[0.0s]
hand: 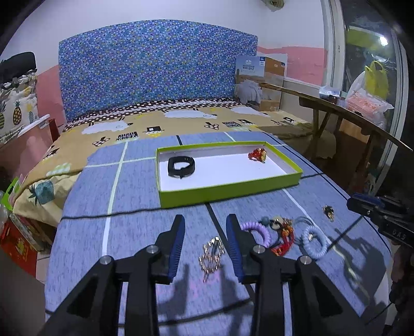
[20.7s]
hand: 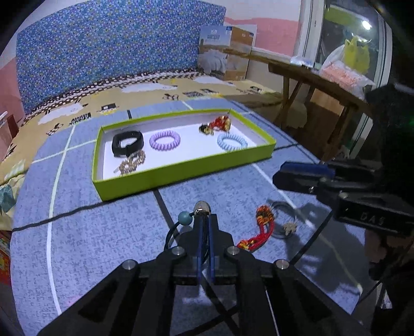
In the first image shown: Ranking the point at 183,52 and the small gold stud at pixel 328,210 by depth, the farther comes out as the point at 183,52.
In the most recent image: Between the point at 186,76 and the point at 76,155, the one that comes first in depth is the point at 76,155.
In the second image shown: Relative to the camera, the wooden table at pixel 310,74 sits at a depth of 31.9 cm.
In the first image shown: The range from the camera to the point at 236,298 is 12.8 cm.
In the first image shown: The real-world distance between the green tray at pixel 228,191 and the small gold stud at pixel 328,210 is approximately 19.9 cm.
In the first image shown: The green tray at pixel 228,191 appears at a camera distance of 24.8 cm.
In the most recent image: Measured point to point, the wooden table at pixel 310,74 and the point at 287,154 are 29.9 cm apart.
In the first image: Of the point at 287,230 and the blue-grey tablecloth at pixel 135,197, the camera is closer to the point at 287,230.
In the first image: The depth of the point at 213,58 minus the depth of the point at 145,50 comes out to 25.9 cm.
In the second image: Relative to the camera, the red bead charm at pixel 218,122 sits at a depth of 30.8 cm.
